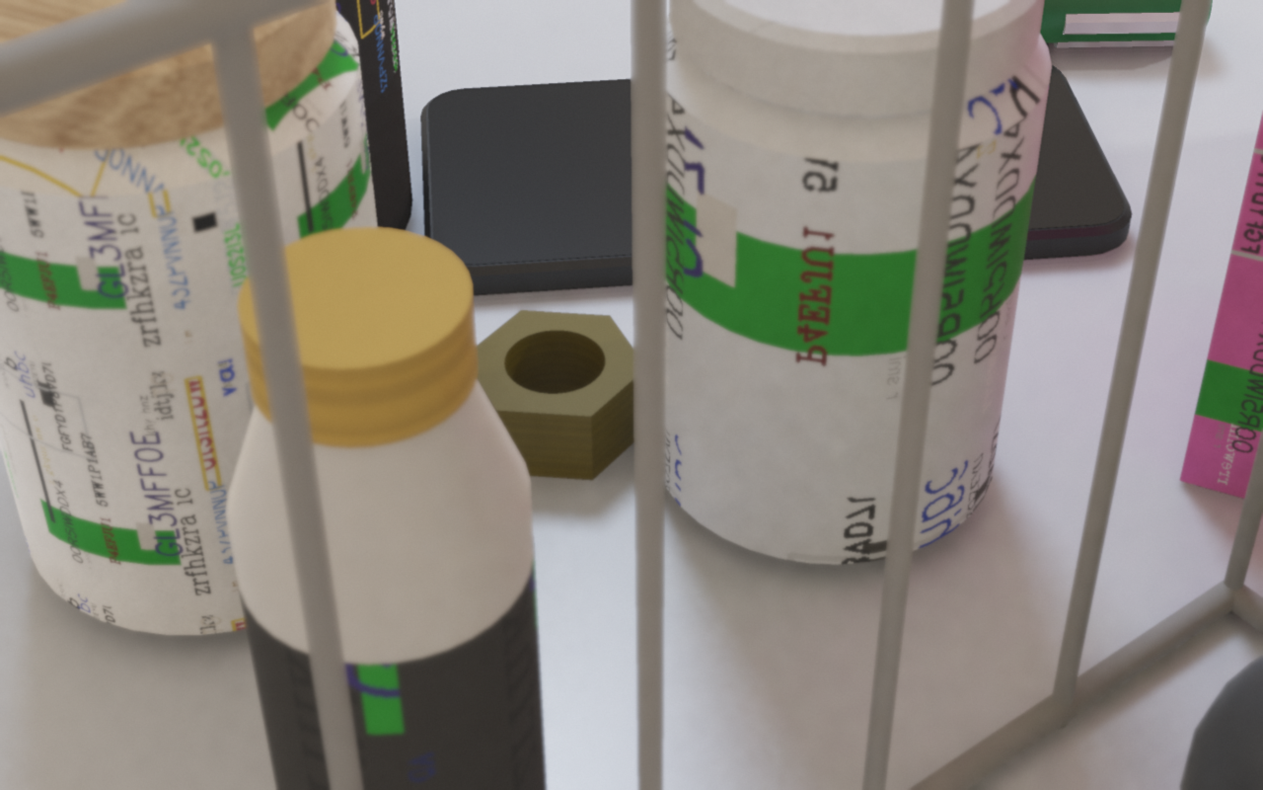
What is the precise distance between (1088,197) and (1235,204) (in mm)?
39

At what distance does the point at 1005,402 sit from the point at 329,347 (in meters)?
0.204

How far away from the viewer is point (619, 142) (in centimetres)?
48.1

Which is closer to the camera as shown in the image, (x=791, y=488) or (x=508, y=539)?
(x=508, y=539)

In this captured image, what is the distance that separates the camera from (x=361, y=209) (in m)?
0.338

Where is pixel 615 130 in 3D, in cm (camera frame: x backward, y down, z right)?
(-48.5, -6.3, -0.4)

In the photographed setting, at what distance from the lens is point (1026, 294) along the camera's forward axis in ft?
1.469

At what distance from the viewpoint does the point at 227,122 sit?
177 mm

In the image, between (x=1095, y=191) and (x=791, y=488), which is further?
(x=1095, y=191)

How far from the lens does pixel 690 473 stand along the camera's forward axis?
37.9 centimetres

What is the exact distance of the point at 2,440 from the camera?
0.355 meters

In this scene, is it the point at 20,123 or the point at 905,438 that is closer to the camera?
the point at 905,438

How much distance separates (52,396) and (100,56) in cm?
17.8

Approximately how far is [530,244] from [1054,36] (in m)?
0.160

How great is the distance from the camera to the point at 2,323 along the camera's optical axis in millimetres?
326

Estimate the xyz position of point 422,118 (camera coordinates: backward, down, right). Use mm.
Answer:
(-492, -67, -51)

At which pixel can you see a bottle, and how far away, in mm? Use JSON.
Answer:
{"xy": [394, 528], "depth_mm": 263}

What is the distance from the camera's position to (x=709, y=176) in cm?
33.3
